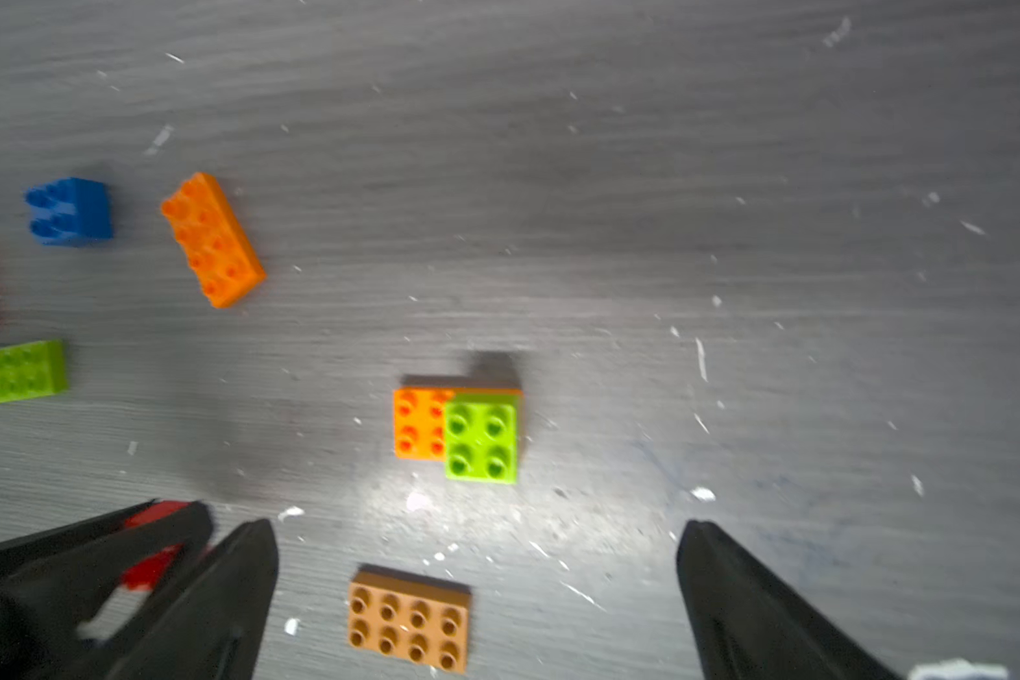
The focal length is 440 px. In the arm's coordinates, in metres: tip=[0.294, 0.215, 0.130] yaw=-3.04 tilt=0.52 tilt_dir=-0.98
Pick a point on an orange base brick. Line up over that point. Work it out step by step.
Orange base brick: pixel (418, 424)
Going straight down, the gripper lands at: (557, 406)
Offset right in the image ≈ -0.066 m
Offset up in the image ≈ -0.010 m
Image right, in the arm's axes = (cos(yaw), sin(yaw)) = (cos(-3.04), sin(-3.04)) = (-0.995, -0.101)
Image up, in the arm's axes = (-sin(yaw), cos(yaw)) = (0.101, -0.995)
Move = offset right * image right + offset up * image up = -0.066 * (-0.995, -0.101) + (-0.010) * (0.101, -0.995) = (0.065, 0.017) m
Target = tip + move = (0.294, 0.215) + (0.065, 0.017) = (0.359, 0.232) m
Length of the move = sqrt(0.065^2 + 0.017^2) = 0.067 m
Lined up to begin with (within 0.02 m)? 0.067 >= 0.02, so no
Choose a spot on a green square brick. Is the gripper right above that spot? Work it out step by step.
Green square brick: pixel (483, 437)
Going straight down, the gripper lands at: (557, 406)
Offset right in the image ≈ -0.028 m
Offset up in the image ≈ -0.007 m
Image right, in the arm's axes = (cos(yaw), sin(yaw)) = (cos(-3.04), sin(-3.04)) = (-0.995, -0.101)
Image up, in the arm's axes = (-sin(yaw), cos(yaw)) = (0.101, -0.995)
Move = offset right * image right + offset up * image up = -0.028 * (-0.995, -0.101) + (-0.007) * (0.101, -0.995) = (0.027, 0.010) m
Target = tip + move = (0.294, 0.215) + (0.027, 0.010) = (0.321, 0.225) m
Length of the move = sqrt(0.027^2 + 0.010^2) = 0.029 m
Lined up (within 0.02 m)? 0.029 >= 0.02, so no
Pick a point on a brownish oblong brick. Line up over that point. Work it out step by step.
Brownish oblong brick: pixel (409, 619)
Going straight down, the gripper lands at: (557, 406)
Offset right in the image ≈ -0.071 m
Offset up in the image ≈ -0.101 m
Image right, in the arm's axes = (cos(yaw), sin(yaw)) = (cos(-3.04), sin(-3.04)) = (-0.995, -0.101)
Image up, in the arm's axes = (-sin(yaw), cos(yaw)) = (0.101, -0.995)
Move = offset right * image right + offset up * image up = -0.071 * (-0.995, -0.101) + (-0.101) * (0.101, -0.995) = (0.060, 0.108) m
Target = tip + move = (0.294, 0.215) + (0.060, 0.108) = (0.354, 0.323) m
Length of the move = sqrt(0.060^2 + 0.108^2) = 0.124 m
Lined up to begin with (within 0.02 m)? 0.124 >= 0.02, so no
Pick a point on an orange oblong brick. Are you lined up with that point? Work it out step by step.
Orange oblong brick: pixel (213, 239)
Going straight down, the gripper lands at: (557, 406)
Offset right in the image ≈ -0.181 m
Offset up in the image ≈ 0.076 m
Image right, in the arm's axes = (cos(yaw), sin(yaw)) = (cos(-3.04), sin(-3.04)) = (-0.995, -0.101)
Image up, in the arm's axes = (-sin(yaw), cos(yaw)) = (0.101, -0.995)
Move = offset right * image right + offset up * image up = -0.181 * (-0.995, -0.101) + 0.076 * (0.101, -0.995) = (0.188, -0.057) m
Target = tip + move = (0.294, 0.215) + (0.188, -0.057) = (0.482, 0.158) m
Length of the move = sqrt(0.188^2 + (-0.057)^2) = 0.196 m
Lined up (within 0.02 m)? 0.196 >= 0.02, so no
